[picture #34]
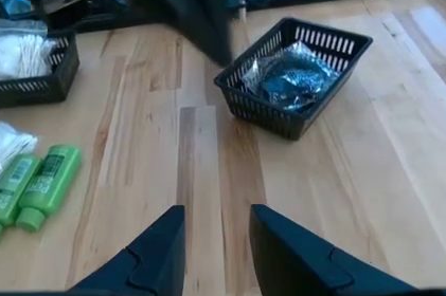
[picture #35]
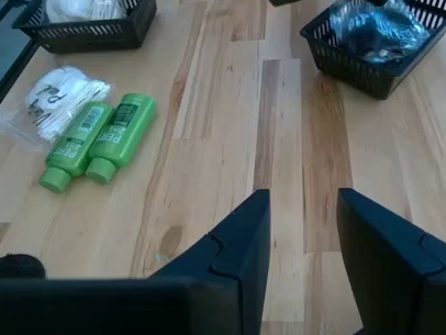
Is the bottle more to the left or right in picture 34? left
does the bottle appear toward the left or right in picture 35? left
